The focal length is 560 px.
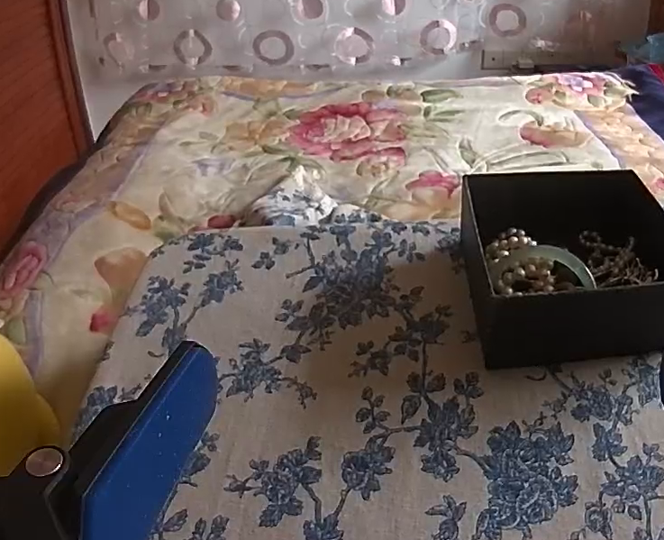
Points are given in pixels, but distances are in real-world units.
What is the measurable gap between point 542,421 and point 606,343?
0.060 metres

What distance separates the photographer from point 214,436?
0.944 ft

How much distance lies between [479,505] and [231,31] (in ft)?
6.885

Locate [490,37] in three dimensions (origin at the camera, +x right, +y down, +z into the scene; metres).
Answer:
(0.616, -0.923, 2.002)

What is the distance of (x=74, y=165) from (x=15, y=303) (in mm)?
536

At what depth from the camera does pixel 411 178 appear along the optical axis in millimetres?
1025

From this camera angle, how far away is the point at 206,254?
41.8 centimetres

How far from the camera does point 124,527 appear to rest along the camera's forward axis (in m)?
0.077

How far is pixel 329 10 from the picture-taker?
6.420ft

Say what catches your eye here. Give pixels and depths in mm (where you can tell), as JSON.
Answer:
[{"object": "bed", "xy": [405, 476], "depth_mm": 258}, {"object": "dark bead chain", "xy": [622, 260]}, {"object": "pale green bangle", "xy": [577, 266]}, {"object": "pearl strand", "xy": [521, 272]}, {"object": "flowered quilt", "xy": [369, 133], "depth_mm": 1207}]

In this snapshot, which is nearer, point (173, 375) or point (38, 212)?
point (173, 375)

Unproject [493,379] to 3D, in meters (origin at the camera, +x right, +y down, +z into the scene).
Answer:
(0.088, 0.063, 0.299)

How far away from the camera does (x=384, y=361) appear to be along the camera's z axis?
320 millimetres

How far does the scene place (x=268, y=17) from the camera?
6.481 ft

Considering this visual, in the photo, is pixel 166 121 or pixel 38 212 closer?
pixel 38 212

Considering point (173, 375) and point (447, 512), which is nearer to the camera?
point (173, 375)

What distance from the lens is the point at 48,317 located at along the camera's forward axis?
685mm

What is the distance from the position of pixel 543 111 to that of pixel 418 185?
0.480 m
